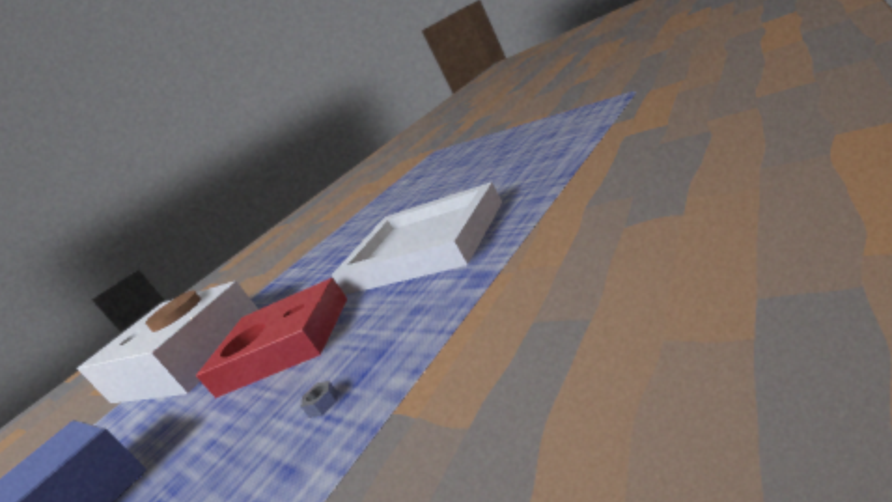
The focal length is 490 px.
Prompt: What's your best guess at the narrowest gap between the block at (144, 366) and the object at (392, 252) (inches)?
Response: around 3 in

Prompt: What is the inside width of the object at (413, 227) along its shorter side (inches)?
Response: around 2 in

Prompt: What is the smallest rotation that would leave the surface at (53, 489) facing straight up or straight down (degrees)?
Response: around 89 degrees

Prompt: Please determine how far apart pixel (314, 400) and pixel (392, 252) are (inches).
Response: around 4 in

